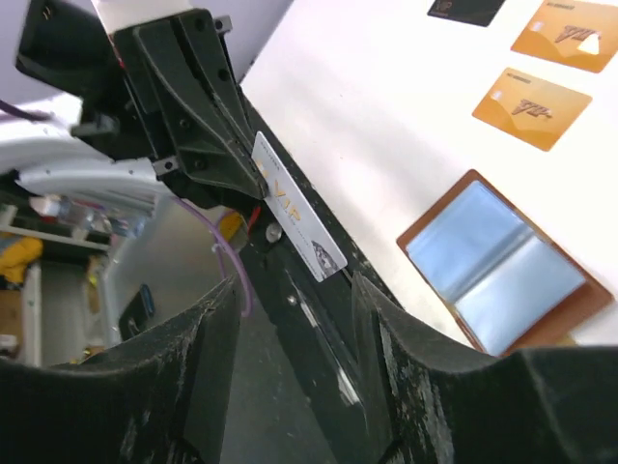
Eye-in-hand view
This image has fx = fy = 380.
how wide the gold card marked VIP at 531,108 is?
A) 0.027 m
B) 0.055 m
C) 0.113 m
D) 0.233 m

B)

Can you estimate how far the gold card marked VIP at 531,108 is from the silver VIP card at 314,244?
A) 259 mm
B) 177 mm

A)

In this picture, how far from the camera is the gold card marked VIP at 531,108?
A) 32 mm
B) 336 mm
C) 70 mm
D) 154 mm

B)

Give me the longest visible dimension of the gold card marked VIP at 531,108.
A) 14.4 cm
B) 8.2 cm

B)

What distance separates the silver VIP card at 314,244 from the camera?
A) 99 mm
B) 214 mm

B)

